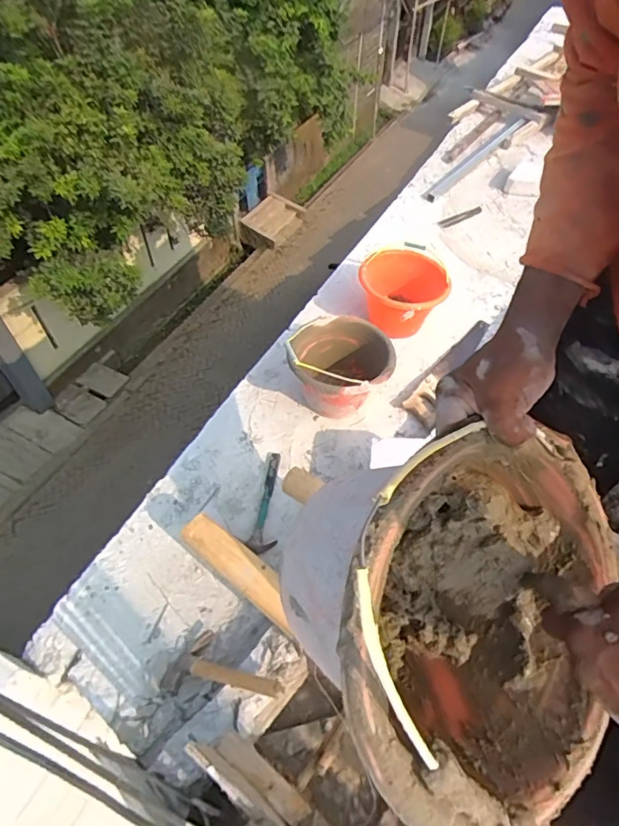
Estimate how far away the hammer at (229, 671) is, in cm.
98.5
